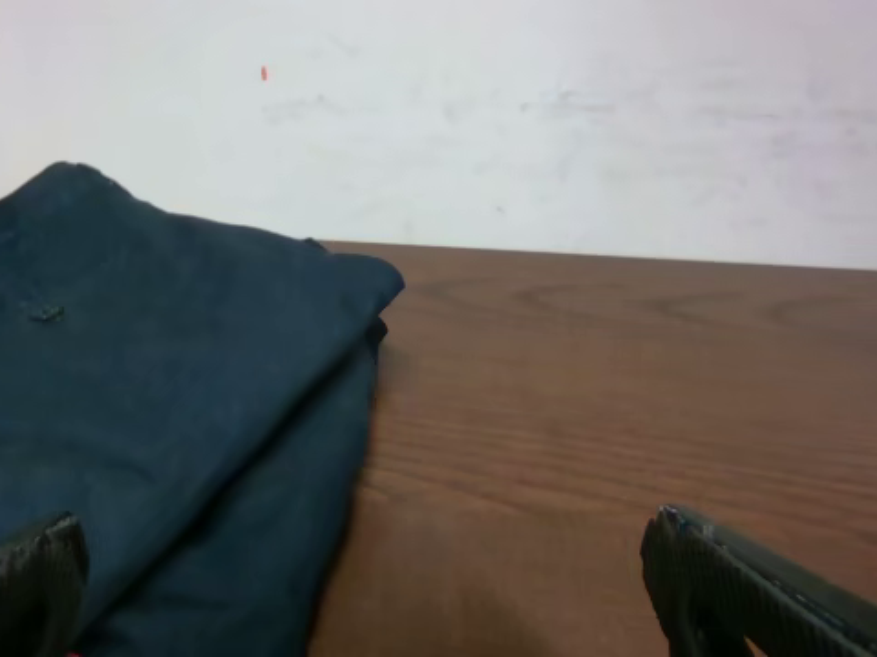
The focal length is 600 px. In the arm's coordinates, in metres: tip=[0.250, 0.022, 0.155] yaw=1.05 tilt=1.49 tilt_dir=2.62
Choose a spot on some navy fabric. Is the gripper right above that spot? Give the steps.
Navy fabric: pixel (97, 362)
Where the gripper would land: below the picture
Gap right in the picture ≈ -0.118 m
Gap up in the picture ≈ 0.154 m
Picture right, in the arm's axes = (cos(yaw), sin(yaw)) = (cos(1.05), sin(1.05)) = (0.498, 0.867)
Picture up, in the arm's axes = (-sin(yaw), cos(yaw)) = (-0.867, 0.498)
Move = gap right × picture right + gap up × picture up = -0.118 × (0.498, 0.867) + 0.154 × (-0.867, 0.498) = (-0.192, -0.026) m
New position = tip + move = (0.250, 0.022) + (-0.192, -0.026) = (0.058, -0.004) m
Length of the move = √((-0.192)² + (-0.026)²) = 0.194 m
Lined up (within 0.02 m)? 0.194 ≥ 0.02, so no
